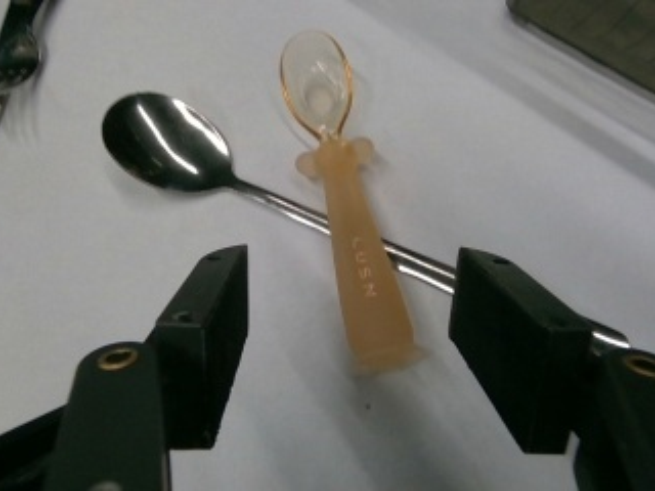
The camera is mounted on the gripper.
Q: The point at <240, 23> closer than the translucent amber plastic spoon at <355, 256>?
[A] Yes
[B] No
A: [B]
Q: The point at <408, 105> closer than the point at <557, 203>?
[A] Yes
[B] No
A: [B]
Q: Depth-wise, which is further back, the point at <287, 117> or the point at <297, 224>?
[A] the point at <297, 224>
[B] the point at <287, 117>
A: [B]
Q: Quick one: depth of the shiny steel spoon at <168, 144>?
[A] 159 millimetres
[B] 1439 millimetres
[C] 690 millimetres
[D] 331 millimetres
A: [A]
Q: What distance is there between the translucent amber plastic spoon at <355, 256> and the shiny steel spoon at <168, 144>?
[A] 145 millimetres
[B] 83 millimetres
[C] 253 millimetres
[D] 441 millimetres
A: [B]
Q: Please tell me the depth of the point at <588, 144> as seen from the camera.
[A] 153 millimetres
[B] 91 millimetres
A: [A]
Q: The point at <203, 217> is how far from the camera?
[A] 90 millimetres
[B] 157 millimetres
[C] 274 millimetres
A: [B]
